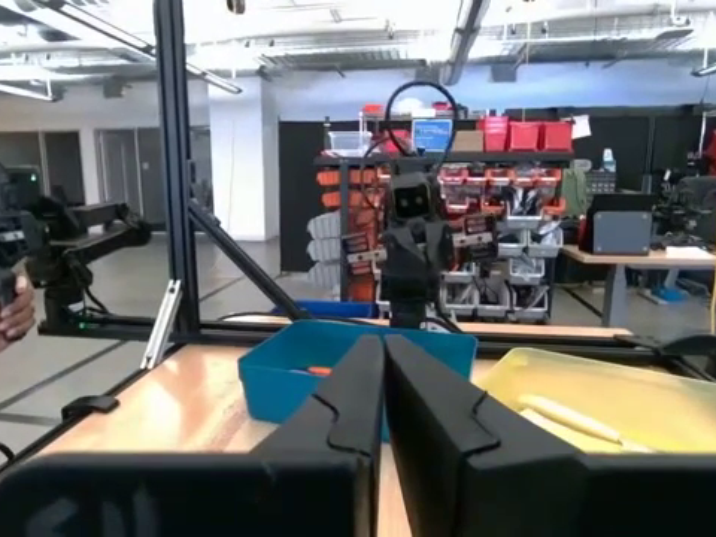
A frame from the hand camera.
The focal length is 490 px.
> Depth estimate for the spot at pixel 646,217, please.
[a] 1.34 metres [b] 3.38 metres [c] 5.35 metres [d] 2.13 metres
d
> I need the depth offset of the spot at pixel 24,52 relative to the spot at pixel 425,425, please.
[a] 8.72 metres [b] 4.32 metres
b
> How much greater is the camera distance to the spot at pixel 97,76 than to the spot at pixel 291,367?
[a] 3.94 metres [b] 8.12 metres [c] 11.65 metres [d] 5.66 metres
a
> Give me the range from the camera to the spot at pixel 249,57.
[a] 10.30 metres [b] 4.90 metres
b
